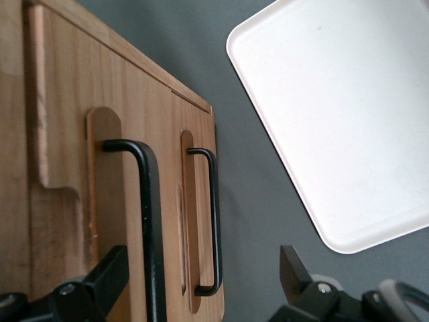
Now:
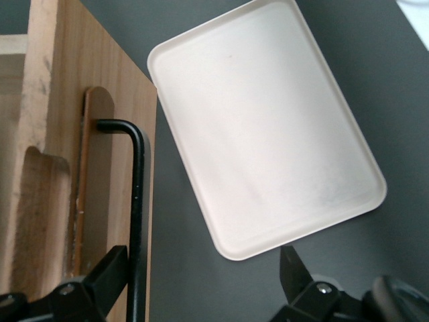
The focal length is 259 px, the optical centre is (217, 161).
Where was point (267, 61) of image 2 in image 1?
[366, 28]
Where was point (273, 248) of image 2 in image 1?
[387, 241]
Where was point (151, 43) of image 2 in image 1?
[229, 26]
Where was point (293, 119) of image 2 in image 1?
[404, 93]
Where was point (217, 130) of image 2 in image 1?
[312, 114]
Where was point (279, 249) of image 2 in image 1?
[394, 241]
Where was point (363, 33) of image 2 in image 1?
out of view
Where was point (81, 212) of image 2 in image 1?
moved
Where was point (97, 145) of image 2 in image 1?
moved
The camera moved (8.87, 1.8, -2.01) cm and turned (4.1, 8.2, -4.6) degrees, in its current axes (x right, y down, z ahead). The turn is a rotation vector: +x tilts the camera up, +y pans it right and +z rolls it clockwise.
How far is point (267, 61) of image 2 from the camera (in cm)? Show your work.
In image 1: (366, 28)
Lens distortion: small
Without the rotation = (366, 28) rotated by (-4.1, -8.2, 4.6) degrees = (325, 68)
Parallax in x = 325 − 267 = 58 px
Pixels from centre = 325 − 217 = 108 px
Depth = (focal length × move right − pixels from centre × move ahead) ÷ parallax = (259 × 8.87 − 108 × (-2.01)) ÷ 58 = (2297.33 − (-217.08)) ÷ 58 = 2514.41 ÷ 58 = 43.4 cm
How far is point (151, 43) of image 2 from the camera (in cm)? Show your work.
In image 1: (229, 26)
Lens distortion: small
Without the rotation = (229, 26) rotated by (-4.1, -8.2, 4.6) degrees = (202, 49)
Parallax in x = 202 − 151 = 51 px
Pixels from centre = 202 − 217 = -15 px
Depth = (focal length × move right − pixels from centre × move ahead) ÷ parallax = (259 × 8.87 − (-15) × (-2.01)) ÷ 51 = (2297.33 − 30.15) ÷ 51 = 2267.18 ÷ 51 = 44.5 cm
